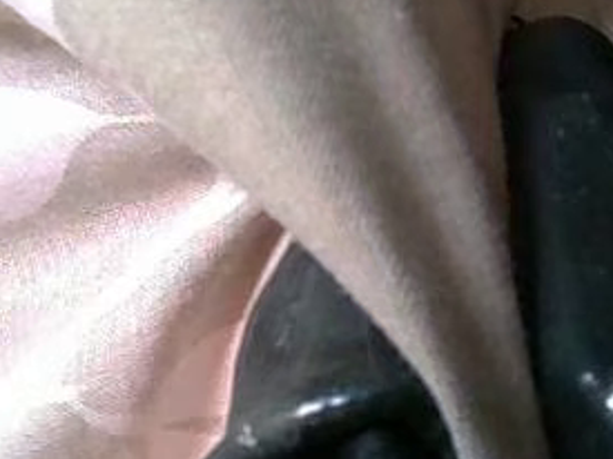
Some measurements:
Question: How far away from the viewer does point <440, 199> sit (centimetres)? Round it.
Answer: 6 centimeters

Question: Can you measure point <67, 317> to point <166, 297> (centimetres)? Round it.
Answer: 1 centimeter

Question: What's the z-distance of point <119, 177> from the camera (centimetres)? Round it.
Answer: 9 centimeters

Question: How far from point <440, 199> is point <79, 337> (centimetres)? Round it.
Answer: 5 centimeters

Question: distance camera point <79, 337>
In centimetres, please. Round it.
Answer: 9 centimeters

Question: How far does point <166, 297> lie from the point of view of this shot (centimetres)? Round it.
Answer: 9 centimeters

